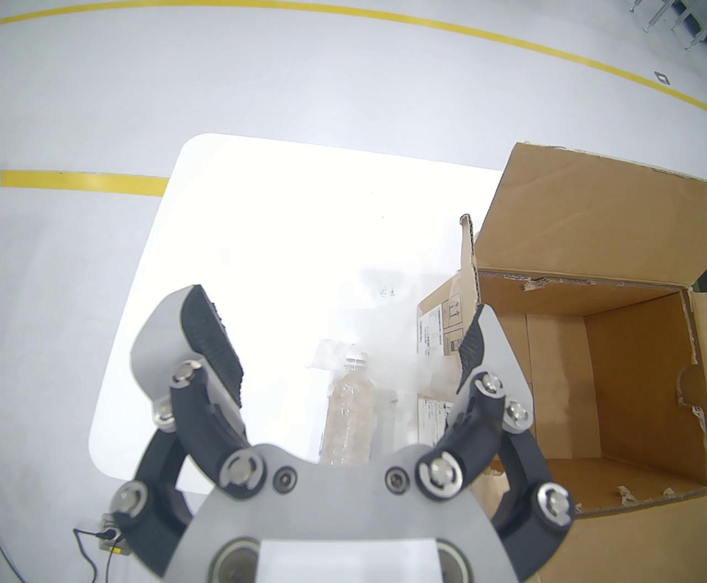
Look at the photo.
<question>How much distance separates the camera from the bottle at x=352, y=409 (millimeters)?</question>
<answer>382 millimeters</answer>
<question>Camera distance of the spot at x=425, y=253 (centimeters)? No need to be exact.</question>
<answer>45 centimeters</answer>
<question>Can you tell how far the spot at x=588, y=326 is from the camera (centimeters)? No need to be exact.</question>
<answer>41 centimeters</answer>
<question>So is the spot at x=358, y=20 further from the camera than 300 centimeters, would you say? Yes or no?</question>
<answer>no</answer>
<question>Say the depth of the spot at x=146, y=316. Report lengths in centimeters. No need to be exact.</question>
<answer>40 centimeters</answer>
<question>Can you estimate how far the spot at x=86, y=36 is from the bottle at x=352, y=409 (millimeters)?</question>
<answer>2645 millimeters</answer>
